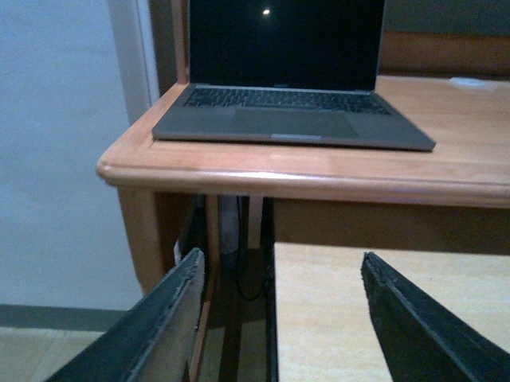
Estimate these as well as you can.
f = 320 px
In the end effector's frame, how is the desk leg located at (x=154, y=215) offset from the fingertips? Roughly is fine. left: 0.11 meters, then down: 0.12 meters, then forward: 0.20 meters
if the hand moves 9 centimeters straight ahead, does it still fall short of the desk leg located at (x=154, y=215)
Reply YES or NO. YES
